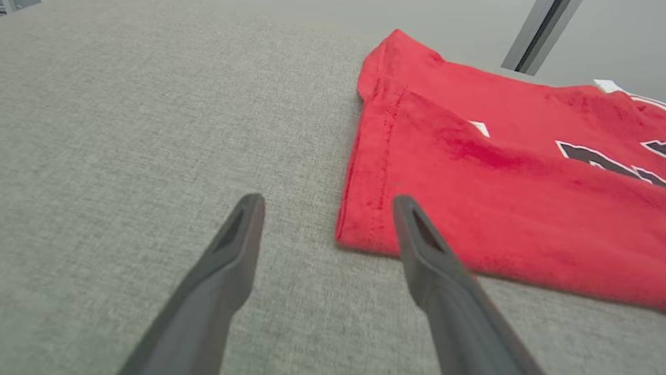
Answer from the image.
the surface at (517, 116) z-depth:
26.2 cm
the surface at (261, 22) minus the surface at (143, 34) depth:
5.9 cm
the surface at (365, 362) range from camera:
12.2 cm
